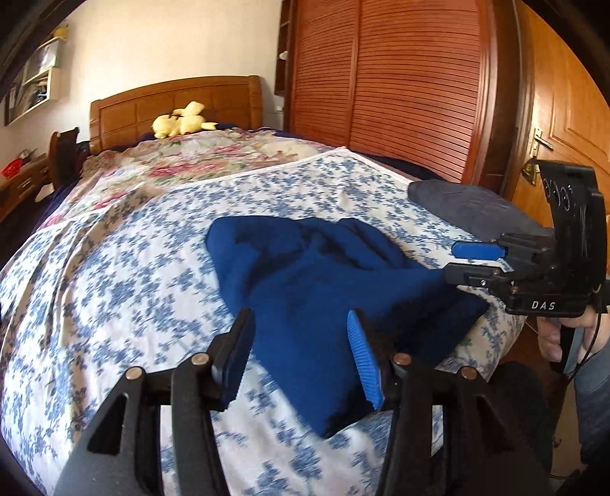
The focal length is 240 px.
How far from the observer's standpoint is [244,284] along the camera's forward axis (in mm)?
257

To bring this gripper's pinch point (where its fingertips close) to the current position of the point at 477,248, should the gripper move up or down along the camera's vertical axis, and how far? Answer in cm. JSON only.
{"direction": "up", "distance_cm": 4.0}

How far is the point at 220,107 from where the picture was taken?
1521 millimetres

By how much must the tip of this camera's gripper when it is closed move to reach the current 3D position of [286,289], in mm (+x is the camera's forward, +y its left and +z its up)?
(118, 18, -3)

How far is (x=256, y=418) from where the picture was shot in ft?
0.535

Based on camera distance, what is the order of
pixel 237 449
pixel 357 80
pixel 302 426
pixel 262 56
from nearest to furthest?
1. pixel 237 449
2. pixel 302 426
3. pixel 357 80
4. pixel 262 56

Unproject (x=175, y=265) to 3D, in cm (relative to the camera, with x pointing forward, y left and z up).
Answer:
(34.9, 21.2, -2.0)

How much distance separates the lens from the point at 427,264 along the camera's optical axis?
0.369 meters

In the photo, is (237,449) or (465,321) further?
(465,321)

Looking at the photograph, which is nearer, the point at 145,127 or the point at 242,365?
the point at 242,365

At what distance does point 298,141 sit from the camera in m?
0.986

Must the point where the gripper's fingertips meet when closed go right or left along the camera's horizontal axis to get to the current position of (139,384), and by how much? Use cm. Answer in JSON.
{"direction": "left", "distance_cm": 5.3}

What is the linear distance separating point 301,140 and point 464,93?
745mm

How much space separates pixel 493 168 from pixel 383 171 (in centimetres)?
51.0

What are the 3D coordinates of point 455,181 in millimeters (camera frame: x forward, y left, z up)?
(702, -562, 267)

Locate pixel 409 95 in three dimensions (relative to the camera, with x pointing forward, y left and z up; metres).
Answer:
(0.729, -0.436, 0.646)

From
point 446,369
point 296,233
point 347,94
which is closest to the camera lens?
point 446,369

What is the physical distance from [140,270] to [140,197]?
349 millimetres

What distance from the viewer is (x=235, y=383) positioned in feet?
0.244

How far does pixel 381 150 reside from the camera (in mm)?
966

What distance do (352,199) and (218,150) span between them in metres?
0.924

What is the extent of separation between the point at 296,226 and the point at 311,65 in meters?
1.460

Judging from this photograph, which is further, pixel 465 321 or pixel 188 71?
pixel 188 71

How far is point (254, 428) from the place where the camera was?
0.154 metres

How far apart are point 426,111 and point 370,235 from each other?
2.314ft

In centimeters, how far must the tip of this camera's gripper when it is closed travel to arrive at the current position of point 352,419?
10.3

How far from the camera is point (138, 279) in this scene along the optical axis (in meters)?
0.311
